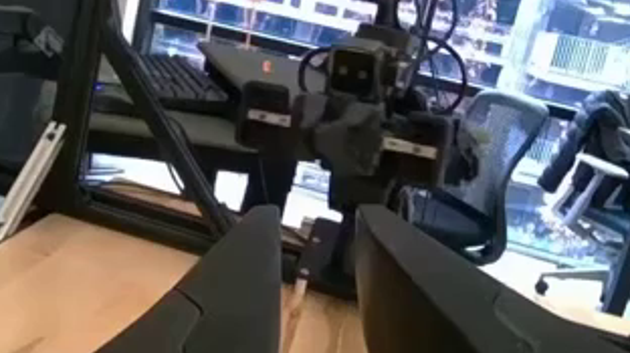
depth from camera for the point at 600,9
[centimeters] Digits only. 360.6
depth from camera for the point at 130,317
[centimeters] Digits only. 60.5
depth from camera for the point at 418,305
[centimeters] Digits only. 7.8
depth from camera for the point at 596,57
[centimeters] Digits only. 367.4
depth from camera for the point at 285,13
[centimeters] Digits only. 358.1
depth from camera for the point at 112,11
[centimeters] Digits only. 72.7
